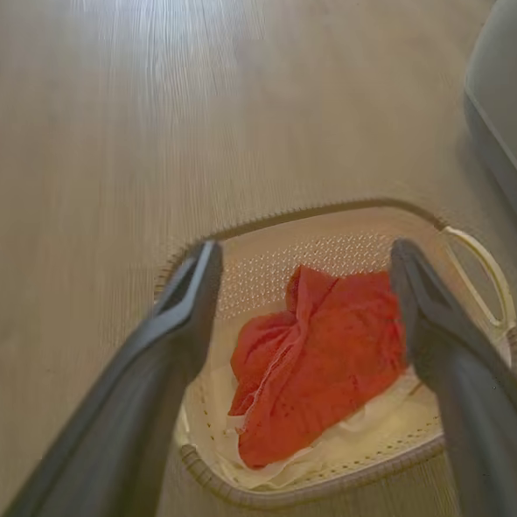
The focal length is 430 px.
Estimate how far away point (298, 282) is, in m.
0.486
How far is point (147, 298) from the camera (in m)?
0.513
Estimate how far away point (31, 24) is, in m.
0.830
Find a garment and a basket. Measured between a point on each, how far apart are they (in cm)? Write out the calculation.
Garment: at (319, 351), depth ≈ 46.1 cm
Basket: at (335, 239), depth ≈ 47.2 cm
Gap in the image plane ≈ 12.1 cm
Depth gap = 47.2 - 46.1 = 1.1 cm
Total distance = √(gap in the image plane² + depth gap²) = √(12.1² + 1.1²) = 12.1 cm
